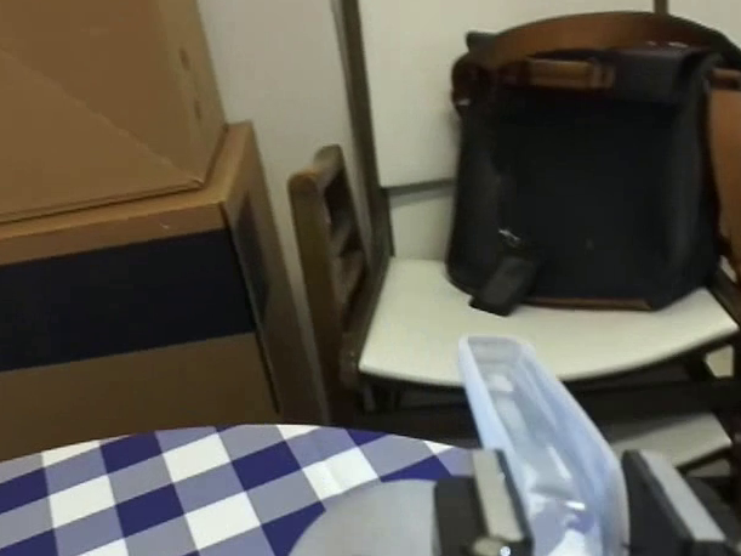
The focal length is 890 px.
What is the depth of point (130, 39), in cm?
101.9
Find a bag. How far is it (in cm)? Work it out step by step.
Position in the image: (608, 199)
Endpoints: (642, 308), (676, 17)
Size in pixels = sqrt((676 - 642)^2 + (308 - 17)^2) = 293 px
True size ≈ 35.1 cm
Distance = focal length * true size / size in pixels = 890 * 35.1 / 293 = 106.6 cm
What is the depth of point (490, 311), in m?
1.231
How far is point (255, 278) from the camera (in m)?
1.204
